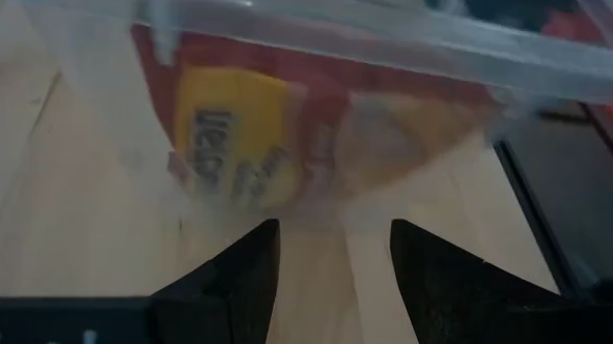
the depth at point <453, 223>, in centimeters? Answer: 23.5 centimeters
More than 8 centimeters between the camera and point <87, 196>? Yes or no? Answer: Yes
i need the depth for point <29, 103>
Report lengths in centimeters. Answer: 20.4 centimeters
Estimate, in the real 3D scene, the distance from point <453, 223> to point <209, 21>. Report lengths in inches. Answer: 8.7 inches
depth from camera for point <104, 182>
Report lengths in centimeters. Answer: 18.9 centimeters
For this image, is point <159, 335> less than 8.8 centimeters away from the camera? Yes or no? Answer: Yes
